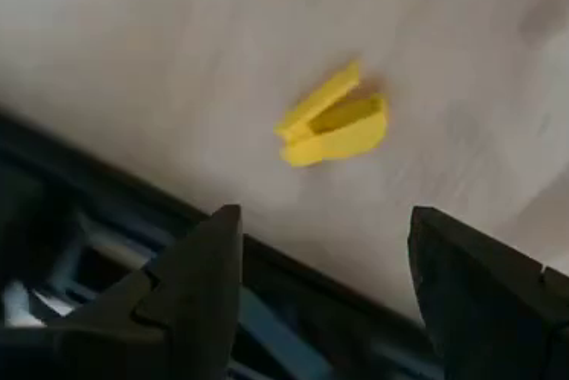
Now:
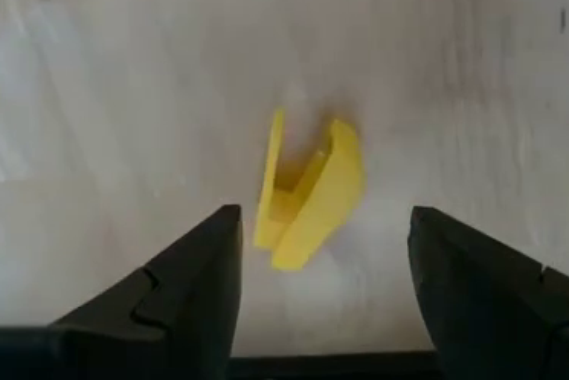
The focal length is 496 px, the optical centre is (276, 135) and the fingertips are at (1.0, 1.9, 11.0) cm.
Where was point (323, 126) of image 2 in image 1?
[371, 89]
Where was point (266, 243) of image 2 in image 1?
[290, 134]
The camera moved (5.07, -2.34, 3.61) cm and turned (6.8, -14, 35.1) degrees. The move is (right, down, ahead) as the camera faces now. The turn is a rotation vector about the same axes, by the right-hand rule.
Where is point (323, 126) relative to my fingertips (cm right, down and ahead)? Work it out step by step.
In image 1: (371, 89)
Lens distortion: small
Without the rotation = (371, 89) rotated by (-6.8, 14, -35.1) degrees = (466, 57)
Shift in x = 466 - 323 = 143 px
Pixels from centre = 466 - 276 = 190 px
Depth = (focal length * move right - pixels from centre * move ahead) / shift = (496 * 5.07 - 190 * 3.61) / 143 = (2514.72 - 685.9) / 143 = 1828.82 / 143 = 12.8 cm
Right of the camera = (x - centre x) * depth / focal length = (323 - 276) * 12.8 / 496 = 1.2 cm
Down from the camera = (y - centre y) * depth / focal length = (126 - 135) * 12.8 / 496 = -0.2 cm
Offset = (right, down, depth) - fingertips = (1.2, -0.2, 12.8) - (1.0, 1.9, 11.0) = (0.2, -2.1, 1.8) cm
Between the fingers? no
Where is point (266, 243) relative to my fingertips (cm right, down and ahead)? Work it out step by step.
In image 1: (290, 134)
Lens distortion: small
Without the rotation = (290, 134) rotated by (-6.8, 14, -35.1) degrees = (422, 145)
Shift in x = 422 - 266 = 156 px
Pixels from centre = 422 - 276 = 146 px
Depth = (focal length * move right - pixels from centre * move ahead) / shift = (496 * 5.07 - 146 * 3.61) / 156 = (2514.72 - 527.06) / 156 = 1987.66 / 156 = 12.7 cm
Right of the camera = (x - centre x) * depth / focal length = (266 - 276) * 12.7 / 496 = -0.3 cm
Down from the camera = (y - centre y) * depth / focal length = (243 - 135) * 12.7 / 496 = 2.8 cm
Offset = (right, down, depth) - fingertips = (-0.3, 2.8, 12.7) - (1.0, 1.9, 11.0) = (-1.3, 0.9, 1.7) cm
Between the fingers? maybe
